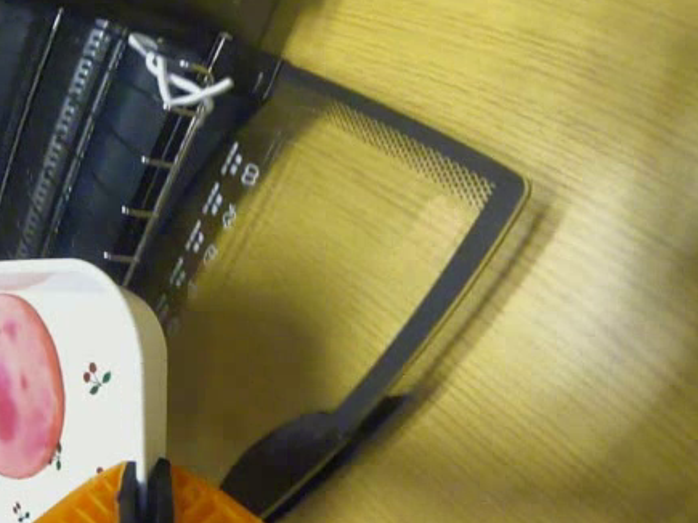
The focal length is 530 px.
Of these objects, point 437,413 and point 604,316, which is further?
point 437,413

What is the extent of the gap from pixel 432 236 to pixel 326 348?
0.067m

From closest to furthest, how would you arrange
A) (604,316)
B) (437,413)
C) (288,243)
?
(604,316)
(437,413)
(288,243)

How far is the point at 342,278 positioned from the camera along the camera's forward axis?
0.204 m

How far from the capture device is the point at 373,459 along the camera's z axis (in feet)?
0.644

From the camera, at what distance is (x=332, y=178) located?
20.5cm

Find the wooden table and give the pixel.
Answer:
(610, 151)

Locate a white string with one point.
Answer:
[183, 100]

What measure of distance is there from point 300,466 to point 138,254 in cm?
12.9

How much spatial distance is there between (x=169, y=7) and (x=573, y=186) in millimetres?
155

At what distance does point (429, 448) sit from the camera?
0.185 m

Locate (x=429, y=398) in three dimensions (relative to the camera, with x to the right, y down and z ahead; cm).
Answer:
(3.2, 5.5, 18.6)

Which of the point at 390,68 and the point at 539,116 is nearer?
the point at 539,116

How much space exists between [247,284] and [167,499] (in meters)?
0.132

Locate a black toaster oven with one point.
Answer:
[15,71]

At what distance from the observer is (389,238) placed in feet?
0.638

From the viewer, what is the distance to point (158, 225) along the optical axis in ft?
0.703

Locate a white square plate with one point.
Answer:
[100, 342]

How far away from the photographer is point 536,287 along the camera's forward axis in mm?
168

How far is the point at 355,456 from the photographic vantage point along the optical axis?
201 mm

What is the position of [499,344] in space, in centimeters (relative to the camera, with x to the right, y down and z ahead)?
(5.3, 3.1, 17.3)
